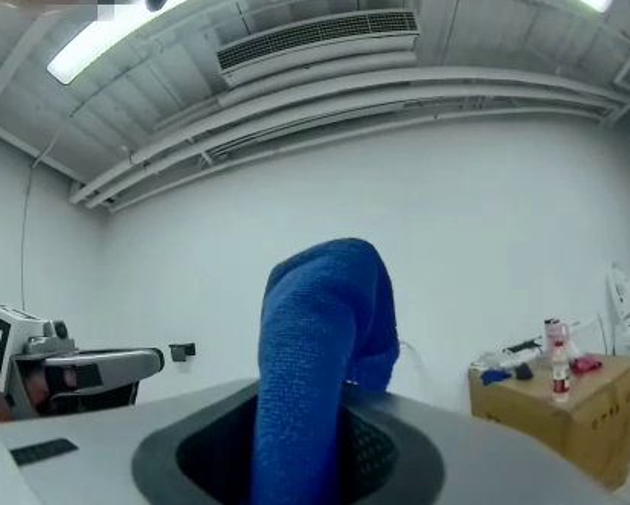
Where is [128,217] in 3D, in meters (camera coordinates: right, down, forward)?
(-1.899, -0.392, 1.929)

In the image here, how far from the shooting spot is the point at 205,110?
147.0 cm

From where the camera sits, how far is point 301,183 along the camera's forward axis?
5.641ft

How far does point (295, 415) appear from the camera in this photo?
6.7cm

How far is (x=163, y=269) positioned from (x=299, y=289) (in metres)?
2.061

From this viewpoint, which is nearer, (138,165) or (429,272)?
(429,272)

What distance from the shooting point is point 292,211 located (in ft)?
5.477

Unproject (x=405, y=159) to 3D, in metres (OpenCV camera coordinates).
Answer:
(0.687, -0.706, 1.660)

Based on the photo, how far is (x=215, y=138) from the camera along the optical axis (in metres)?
1.516

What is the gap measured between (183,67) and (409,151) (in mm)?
1767

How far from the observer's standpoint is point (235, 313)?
60.24 inches

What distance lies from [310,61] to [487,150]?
4.913 feet

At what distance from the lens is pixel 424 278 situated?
4.651ft

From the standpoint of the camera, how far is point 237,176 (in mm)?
1830

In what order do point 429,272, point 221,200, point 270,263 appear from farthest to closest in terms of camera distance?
point 221,200, point 270,263, point 429,272

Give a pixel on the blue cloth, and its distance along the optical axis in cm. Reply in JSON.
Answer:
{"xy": [324, 319], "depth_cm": 8.3}

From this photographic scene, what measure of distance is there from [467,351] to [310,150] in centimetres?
182.6
